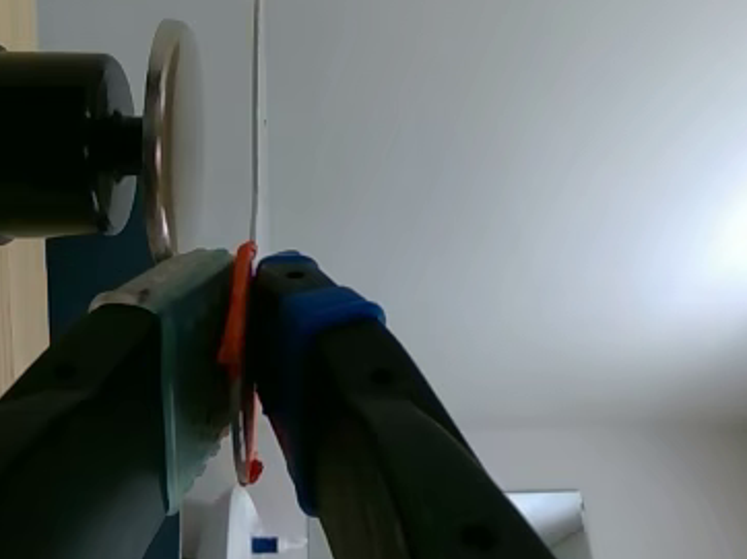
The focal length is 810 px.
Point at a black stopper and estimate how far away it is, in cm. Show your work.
Pixel: (48, 133)
Opposite edges: (47, 52), (47, 236)
Span in pixels = 236 − 52 = 184 px
Actual span ≈ 3.5 cm
Distance = focal length × actual span / span in pixels = 810 × 3.5 / 184 = 15.4 cm
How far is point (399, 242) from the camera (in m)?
1.79
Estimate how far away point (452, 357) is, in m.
2.32
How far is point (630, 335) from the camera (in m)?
2.17
